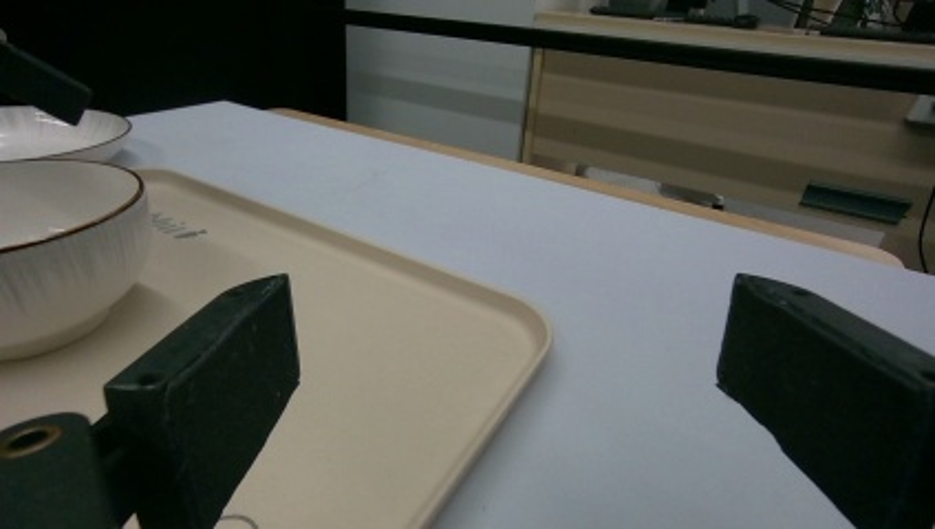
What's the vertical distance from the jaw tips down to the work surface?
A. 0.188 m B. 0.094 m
B.

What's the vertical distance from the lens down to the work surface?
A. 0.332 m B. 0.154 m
B.

